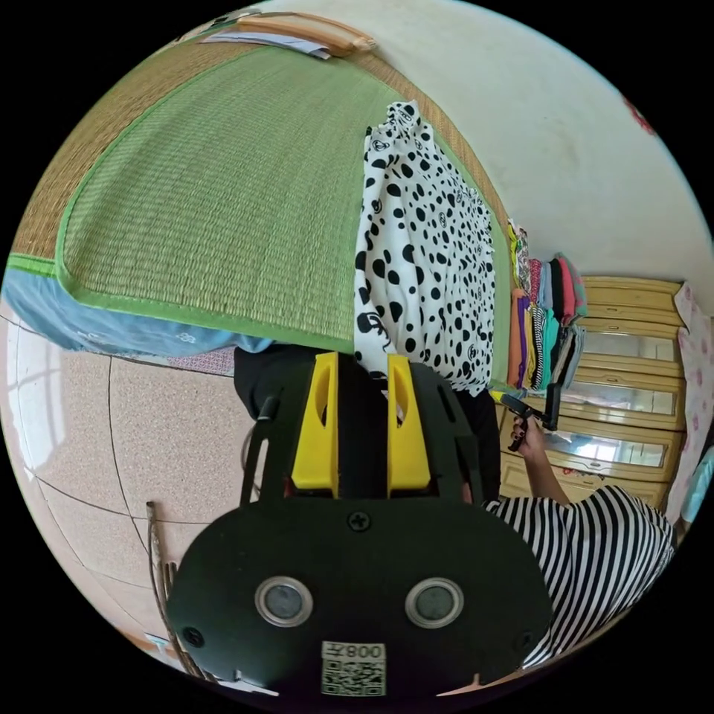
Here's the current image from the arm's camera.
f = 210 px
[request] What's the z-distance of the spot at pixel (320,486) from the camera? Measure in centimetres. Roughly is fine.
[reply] Roughly 6 centimetres.
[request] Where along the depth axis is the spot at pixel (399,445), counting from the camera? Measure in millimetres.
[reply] Roughly 74 millimetres.
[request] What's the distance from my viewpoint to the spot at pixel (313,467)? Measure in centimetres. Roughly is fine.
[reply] The spot at pixel (313,467) sits about 7 centimetres away.
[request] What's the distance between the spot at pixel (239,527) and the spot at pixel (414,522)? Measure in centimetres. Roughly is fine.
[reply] Just about 5 centimetres.
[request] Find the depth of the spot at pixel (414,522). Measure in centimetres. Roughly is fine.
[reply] Approximately 5 centimetres.
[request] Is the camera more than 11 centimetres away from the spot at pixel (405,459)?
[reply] no
